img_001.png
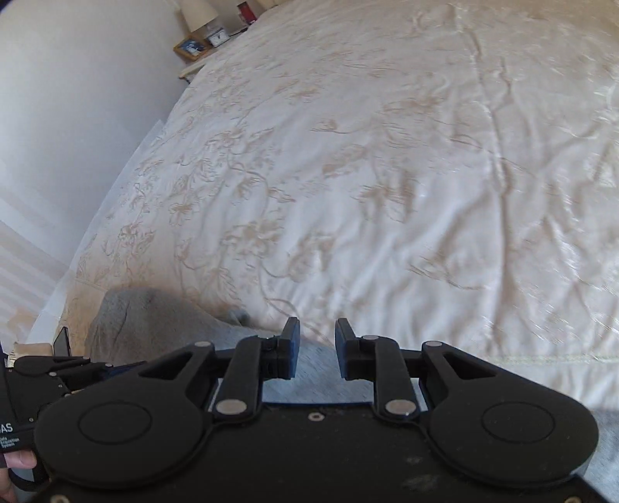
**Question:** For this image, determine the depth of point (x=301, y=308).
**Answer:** 279 mm

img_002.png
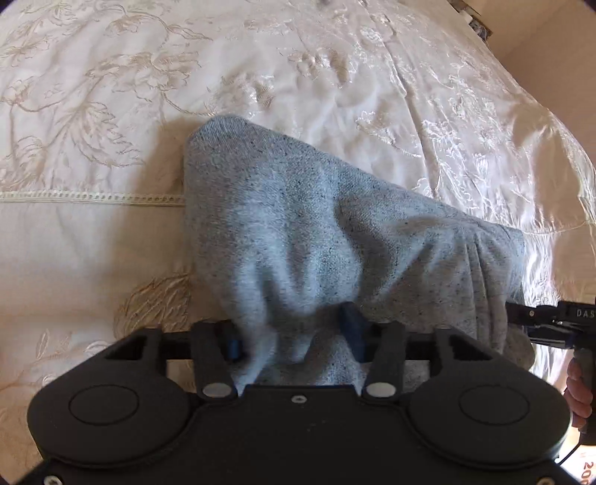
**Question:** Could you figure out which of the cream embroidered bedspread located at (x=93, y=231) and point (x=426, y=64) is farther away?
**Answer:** point (x=426, y=64)

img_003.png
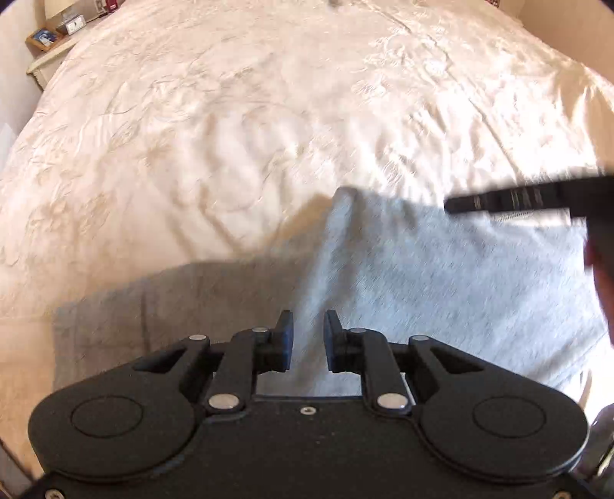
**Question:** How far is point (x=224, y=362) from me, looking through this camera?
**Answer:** 78 mm

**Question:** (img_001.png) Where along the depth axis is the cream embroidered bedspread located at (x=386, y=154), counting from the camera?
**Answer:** 318 mm

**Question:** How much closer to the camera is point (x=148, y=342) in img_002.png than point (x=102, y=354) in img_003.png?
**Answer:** 90 mm

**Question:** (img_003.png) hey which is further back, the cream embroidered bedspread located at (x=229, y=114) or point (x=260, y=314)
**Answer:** the cream embroidered bedspread located at (x=229, y=114)

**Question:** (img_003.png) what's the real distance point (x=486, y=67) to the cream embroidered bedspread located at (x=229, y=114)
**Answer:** 550 mm

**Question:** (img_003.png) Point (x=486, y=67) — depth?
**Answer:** 440 mm

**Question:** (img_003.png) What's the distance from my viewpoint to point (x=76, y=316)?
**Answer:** 176 mm

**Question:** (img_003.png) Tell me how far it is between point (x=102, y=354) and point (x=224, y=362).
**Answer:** 167 mm

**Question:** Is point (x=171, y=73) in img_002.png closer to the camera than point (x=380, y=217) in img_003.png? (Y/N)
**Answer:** Y

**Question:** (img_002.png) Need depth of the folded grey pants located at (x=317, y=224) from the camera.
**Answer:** 142 mm

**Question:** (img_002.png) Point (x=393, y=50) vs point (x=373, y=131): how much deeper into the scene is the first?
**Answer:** 101 mm

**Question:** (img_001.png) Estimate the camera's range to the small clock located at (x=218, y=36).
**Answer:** 1291 mm

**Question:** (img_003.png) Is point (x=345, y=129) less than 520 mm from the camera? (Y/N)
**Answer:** Y

